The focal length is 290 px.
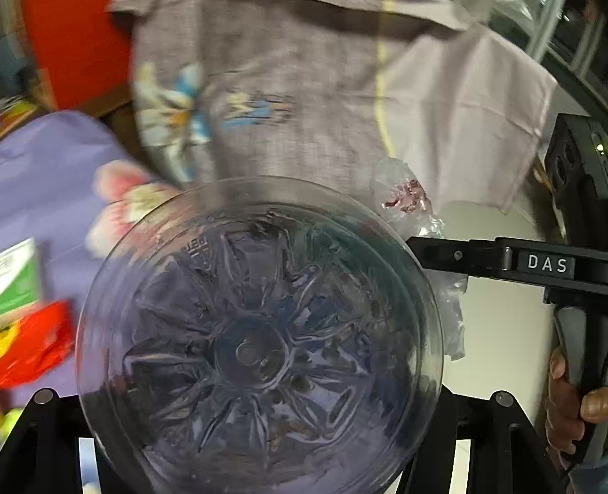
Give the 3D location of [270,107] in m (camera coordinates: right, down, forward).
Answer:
(-0.055, -0.250, 0.472)

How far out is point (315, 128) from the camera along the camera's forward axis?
451 millimetres

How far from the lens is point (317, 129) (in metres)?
0.452

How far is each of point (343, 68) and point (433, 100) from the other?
0.637 feet

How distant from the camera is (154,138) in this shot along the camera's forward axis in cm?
45.5

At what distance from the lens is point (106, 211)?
256mm

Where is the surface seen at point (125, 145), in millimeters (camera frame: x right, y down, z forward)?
(-348, -206, 470)

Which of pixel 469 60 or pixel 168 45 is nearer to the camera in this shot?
pixel 168 45

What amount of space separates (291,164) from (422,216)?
0.287 meters

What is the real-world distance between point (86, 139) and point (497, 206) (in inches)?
32.43

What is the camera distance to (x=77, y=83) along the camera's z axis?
1.135 ft

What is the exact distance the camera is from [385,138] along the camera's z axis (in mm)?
494

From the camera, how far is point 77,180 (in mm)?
261

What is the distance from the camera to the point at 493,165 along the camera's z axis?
1.771 ft

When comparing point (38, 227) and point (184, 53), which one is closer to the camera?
point (38, 227)

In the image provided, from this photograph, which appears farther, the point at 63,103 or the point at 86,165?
the point at 63,103

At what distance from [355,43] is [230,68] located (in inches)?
10.53

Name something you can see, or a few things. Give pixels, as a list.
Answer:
- red snack wrapper (11, 353)
- clear plastic bottle (259, 349)
